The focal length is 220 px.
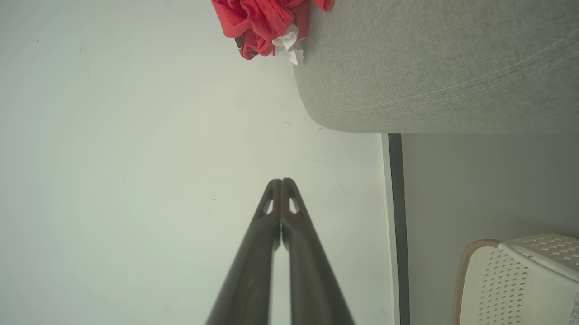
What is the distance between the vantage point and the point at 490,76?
123mm

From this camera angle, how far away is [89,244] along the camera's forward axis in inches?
23.67

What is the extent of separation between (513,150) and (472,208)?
0.489 feet

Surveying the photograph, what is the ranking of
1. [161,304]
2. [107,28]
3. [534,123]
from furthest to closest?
[161,304] > [107,28] > [534,123]

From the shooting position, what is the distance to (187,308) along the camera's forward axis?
0.67 m

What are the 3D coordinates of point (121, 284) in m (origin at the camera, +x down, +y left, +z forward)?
(0.307, 0.497, 0.630)

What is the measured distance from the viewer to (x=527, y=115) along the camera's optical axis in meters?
0.12

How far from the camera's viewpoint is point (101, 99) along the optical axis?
551mm

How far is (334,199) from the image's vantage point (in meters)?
0.69

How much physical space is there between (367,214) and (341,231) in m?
0.10

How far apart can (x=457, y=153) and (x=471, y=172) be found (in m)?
0.05

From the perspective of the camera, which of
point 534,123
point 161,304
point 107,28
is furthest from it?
point 161,304

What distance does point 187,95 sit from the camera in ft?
1.90

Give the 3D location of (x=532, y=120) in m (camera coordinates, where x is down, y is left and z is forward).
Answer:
(-0.036, -0.144, 0.124)

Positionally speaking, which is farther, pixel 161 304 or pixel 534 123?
pixel 161 304

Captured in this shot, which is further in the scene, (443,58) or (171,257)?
(171,257)

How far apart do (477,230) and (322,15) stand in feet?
1.70

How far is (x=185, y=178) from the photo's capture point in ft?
2.00

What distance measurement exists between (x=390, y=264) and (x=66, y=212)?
39.44 inches

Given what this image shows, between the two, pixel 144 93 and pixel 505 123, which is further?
pixel 144 93

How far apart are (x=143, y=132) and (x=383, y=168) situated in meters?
0.70

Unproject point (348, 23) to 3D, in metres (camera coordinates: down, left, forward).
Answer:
(-0.148, -0.055, 0.205)

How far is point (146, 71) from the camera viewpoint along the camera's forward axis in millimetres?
554
